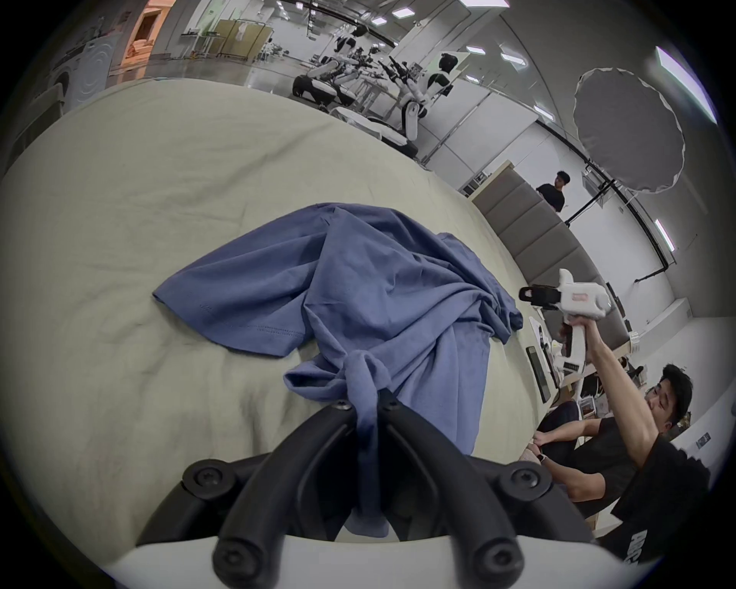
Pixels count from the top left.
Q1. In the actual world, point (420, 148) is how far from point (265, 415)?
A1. About 4.008 m

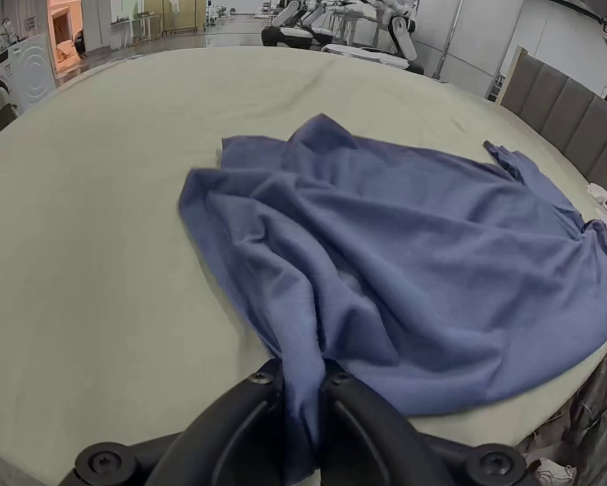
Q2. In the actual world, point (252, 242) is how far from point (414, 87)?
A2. About 0.734 m

